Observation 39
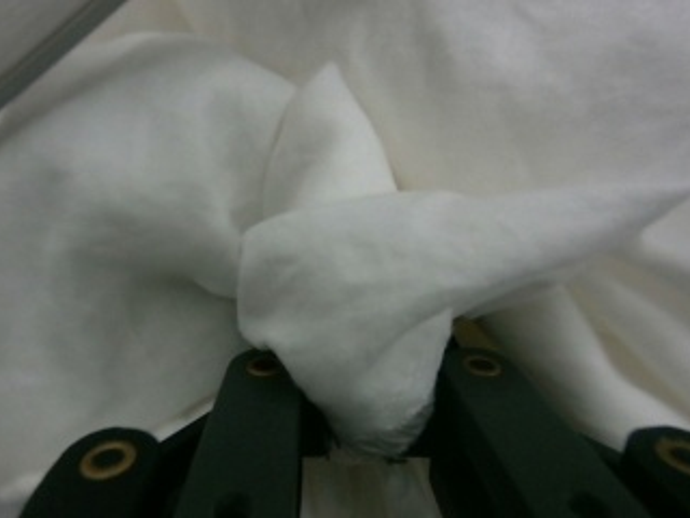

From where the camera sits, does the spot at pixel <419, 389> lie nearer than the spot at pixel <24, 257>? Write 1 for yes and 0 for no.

1

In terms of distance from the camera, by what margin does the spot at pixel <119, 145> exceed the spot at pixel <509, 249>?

About 2.4 cm

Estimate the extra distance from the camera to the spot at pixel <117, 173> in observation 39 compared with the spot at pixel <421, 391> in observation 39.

About 2.3 cm

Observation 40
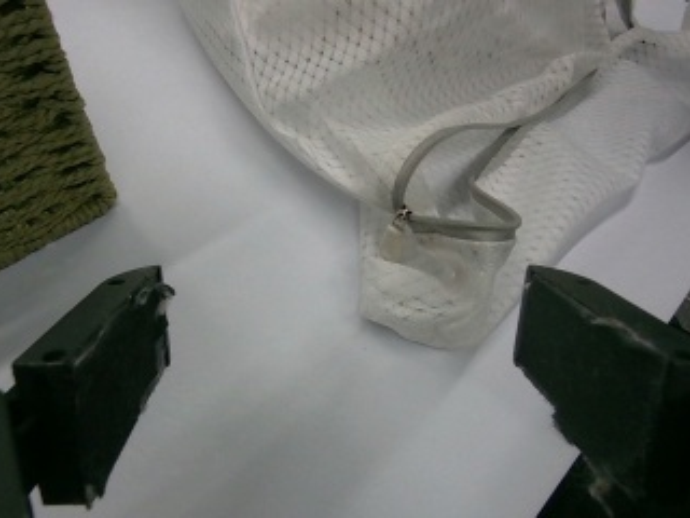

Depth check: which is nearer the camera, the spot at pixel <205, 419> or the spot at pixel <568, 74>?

The spot at pixel <205, 419>

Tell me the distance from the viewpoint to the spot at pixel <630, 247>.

About 25.0 cm

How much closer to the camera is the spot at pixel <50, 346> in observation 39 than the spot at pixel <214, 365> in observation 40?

7.1 cm

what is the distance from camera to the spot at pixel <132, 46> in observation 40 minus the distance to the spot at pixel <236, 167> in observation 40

About 4.3 cm

